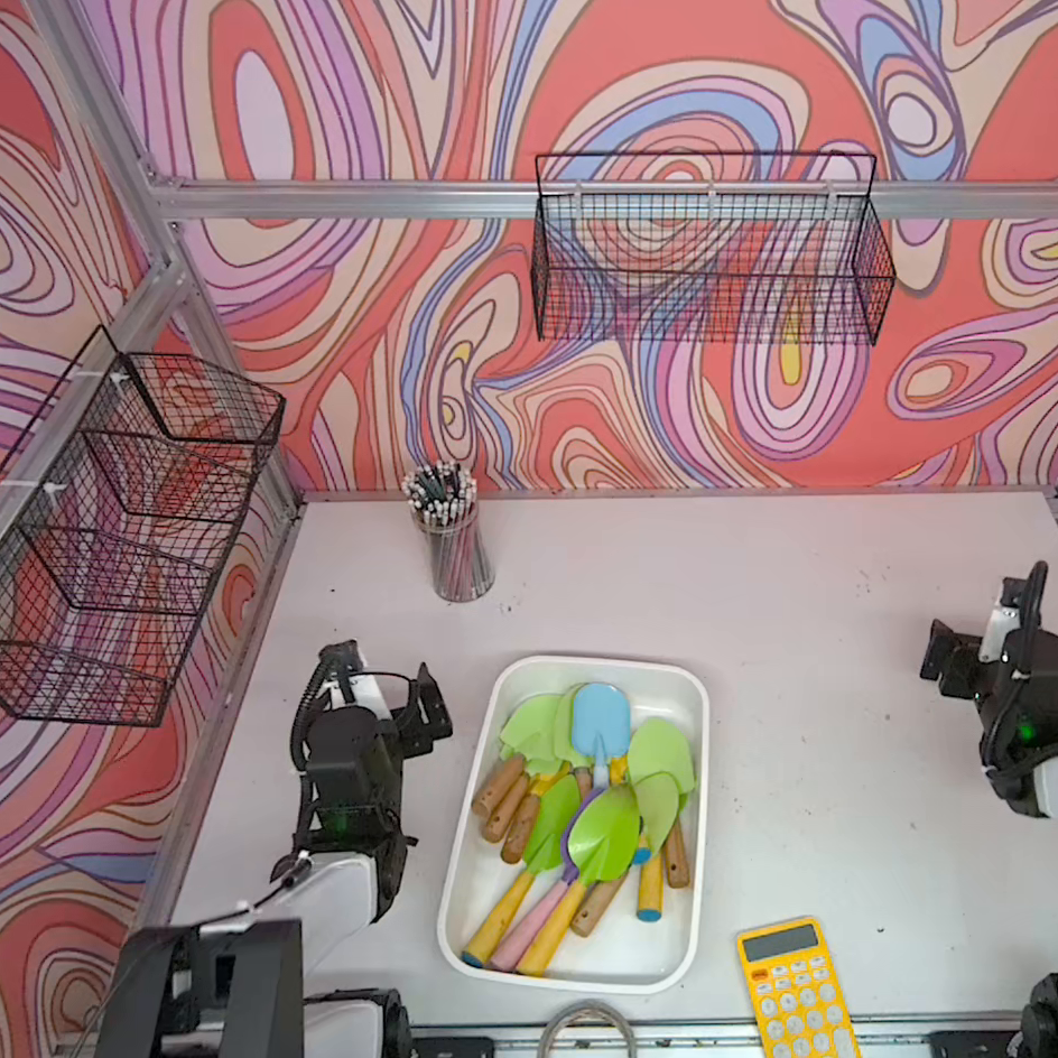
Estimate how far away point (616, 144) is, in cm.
89.2
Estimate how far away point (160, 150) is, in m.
0.875
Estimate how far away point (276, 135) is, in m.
0.868
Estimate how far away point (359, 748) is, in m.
0.679
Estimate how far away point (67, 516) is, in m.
0.746
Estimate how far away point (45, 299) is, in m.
0.768
